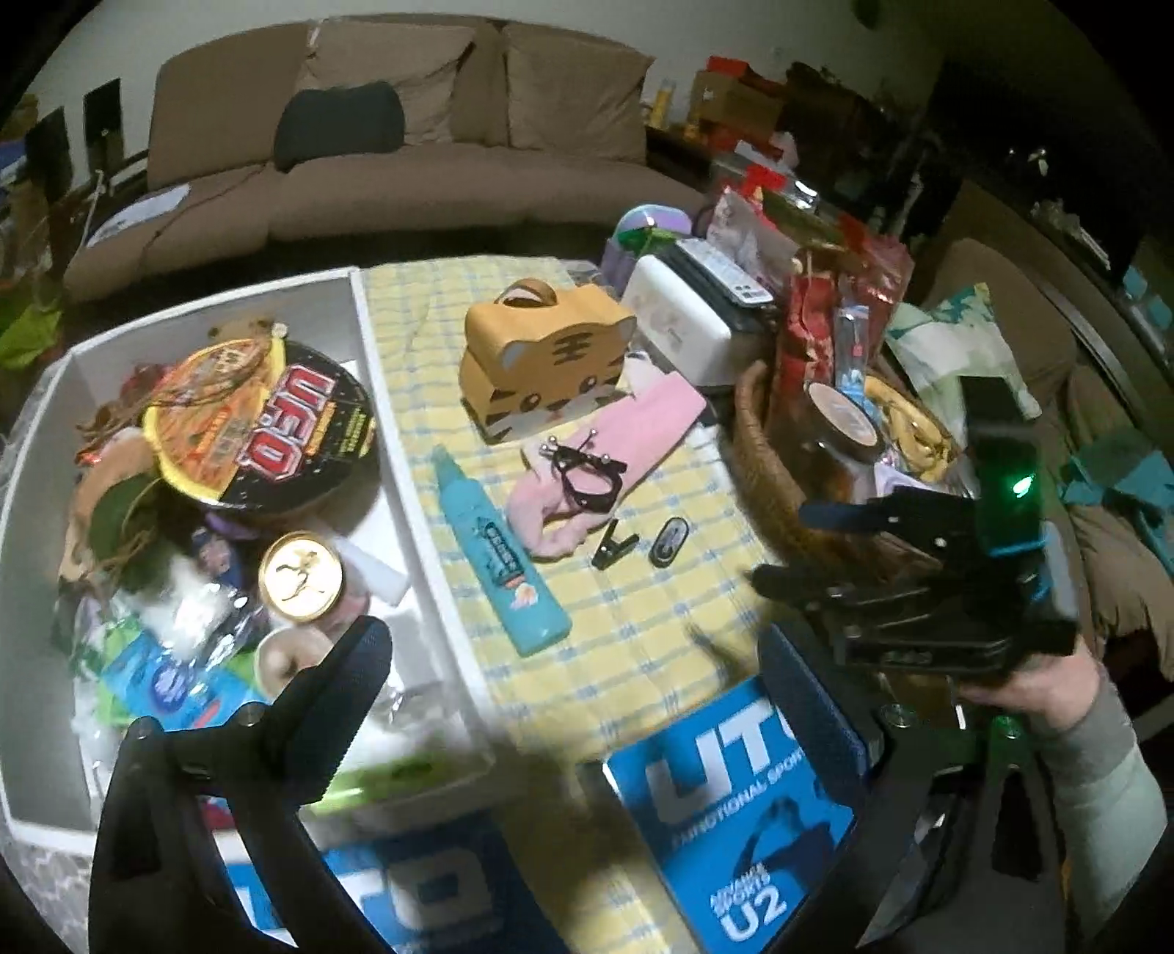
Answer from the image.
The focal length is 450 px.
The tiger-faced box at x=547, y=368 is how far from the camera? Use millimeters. About 338 mm.
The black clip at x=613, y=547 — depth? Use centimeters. I'd say 32.5 cm.
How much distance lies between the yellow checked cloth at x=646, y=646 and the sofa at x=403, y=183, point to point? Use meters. 1.058 m
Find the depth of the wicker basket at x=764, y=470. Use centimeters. 33.8 cm.
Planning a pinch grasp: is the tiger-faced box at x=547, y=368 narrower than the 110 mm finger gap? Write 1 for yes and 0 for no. 0
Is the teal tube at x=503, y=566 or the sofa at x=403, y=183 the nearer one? The teal tube.
